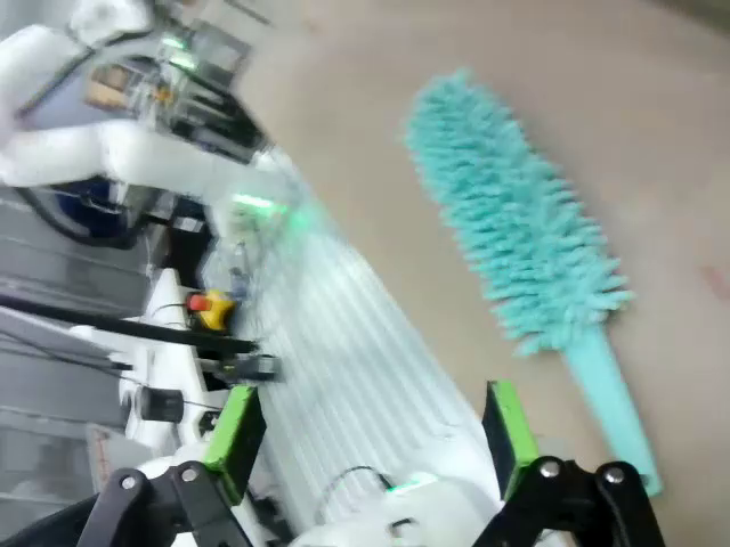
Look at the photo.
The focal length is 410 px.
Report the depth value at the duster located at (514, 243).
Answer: 32.8 centimeters
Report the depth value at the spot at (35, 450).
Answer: 199.2 centimeters
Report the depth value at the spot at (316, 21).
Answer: 72.6 centimeters
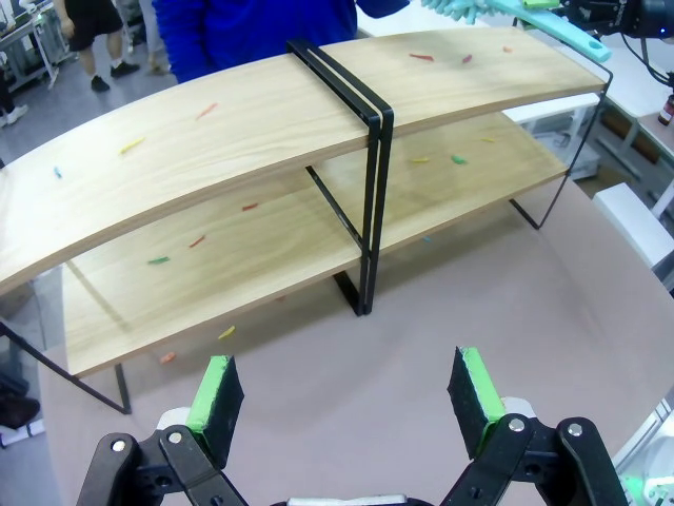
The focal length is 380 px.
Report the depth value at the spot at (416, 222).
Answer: 49.5 centimeters
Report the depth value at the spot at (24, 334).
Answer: 137.5 centimeters
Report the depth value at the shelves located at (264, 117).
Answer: 33.6 centimeters
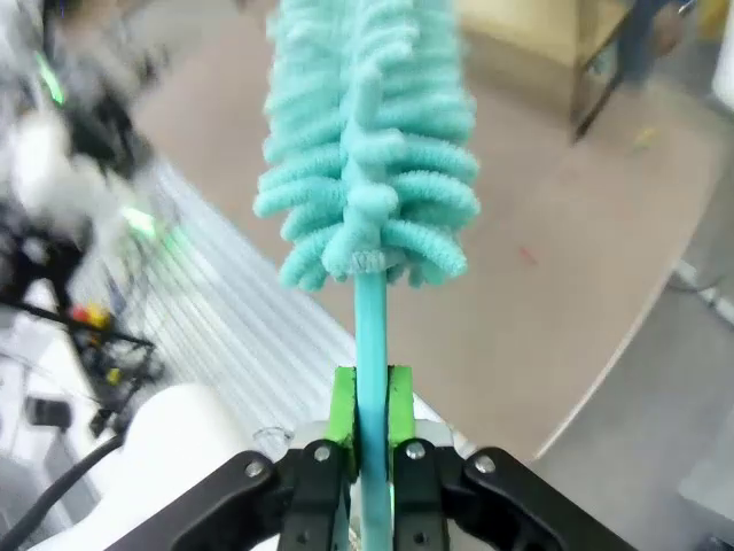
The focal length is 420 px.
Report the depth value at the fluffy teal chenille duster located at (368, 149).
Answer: 10.7 centimeters
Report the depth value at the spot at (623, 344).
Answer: 44.6 centimeters
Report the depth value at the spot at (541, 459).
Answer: 119.2 centimeters
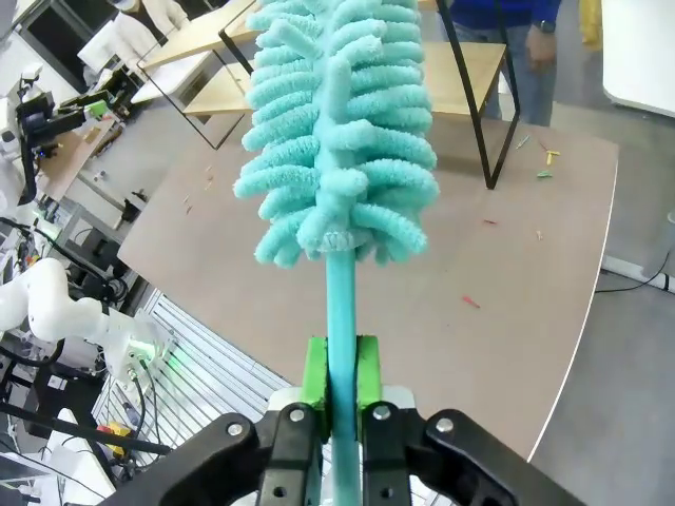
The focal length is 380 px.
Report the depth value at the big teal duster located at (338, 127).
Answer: 10.8 centimeters
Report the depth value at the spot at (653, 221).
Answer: 118.7 centimeters
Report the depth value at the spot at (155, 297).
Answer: 110.6 centimeters
